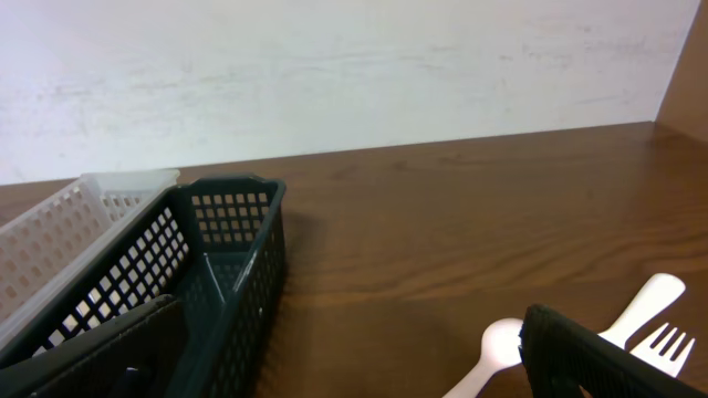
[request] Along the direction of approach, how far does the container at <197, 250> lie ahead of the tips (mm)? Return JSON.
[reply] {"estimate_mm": 256}
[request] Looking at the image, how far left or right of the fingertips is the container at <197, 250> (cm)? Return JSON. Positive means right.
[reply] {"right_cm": -16.8}
